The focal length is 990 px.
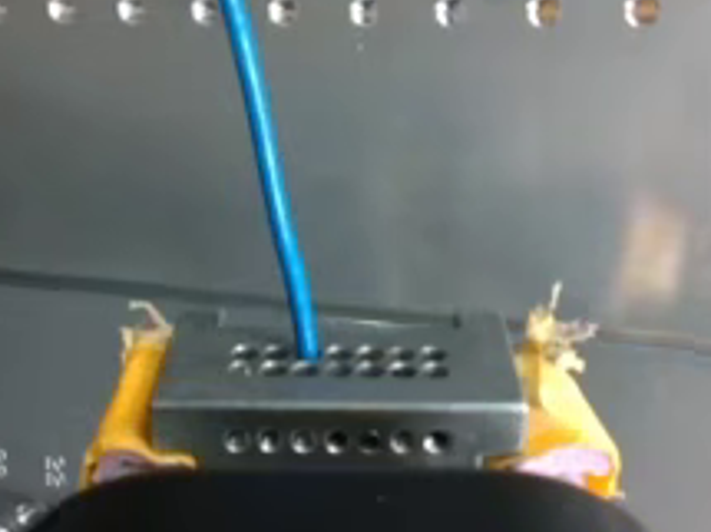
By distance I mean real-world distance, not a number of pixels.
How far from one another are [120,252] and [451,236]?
0.088m

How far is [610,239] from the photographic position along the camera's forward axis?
21.9cm

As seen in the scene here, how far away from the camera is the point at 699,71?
0.208 meters

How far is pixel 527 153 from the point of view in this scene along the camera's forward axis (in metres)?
0.222

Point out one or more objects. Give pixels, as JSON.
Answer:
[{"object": "grey connector", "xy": [329, 404]}, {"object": "blue cable", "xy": [256, 114]}]

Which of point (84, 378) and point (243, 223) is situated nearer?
point (243, 223)

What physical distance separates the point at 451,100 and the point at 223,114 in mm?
56

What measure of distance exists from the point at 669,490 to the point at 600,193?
0.069 m

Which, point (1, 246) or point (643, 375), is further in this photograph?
point (1, 246)

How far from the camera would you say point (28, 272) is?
269mm

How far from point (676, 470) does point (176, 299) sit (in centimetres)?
12.8

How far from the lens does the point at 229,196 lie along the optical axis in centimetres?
24.6

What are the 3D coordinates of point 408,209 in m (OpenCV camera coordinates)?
(0.012, -0.013, 0.233)

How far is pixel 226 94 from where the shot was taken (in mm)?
242

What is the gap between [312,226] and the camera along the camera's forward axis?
0.241m

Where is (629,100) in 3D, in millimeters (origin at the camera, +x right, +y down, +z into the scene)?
(58, -35, 214)

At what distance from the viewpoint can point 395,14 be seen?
0.742 ft

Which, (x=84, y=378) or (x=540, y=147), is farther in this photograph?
(x=84, y=378)
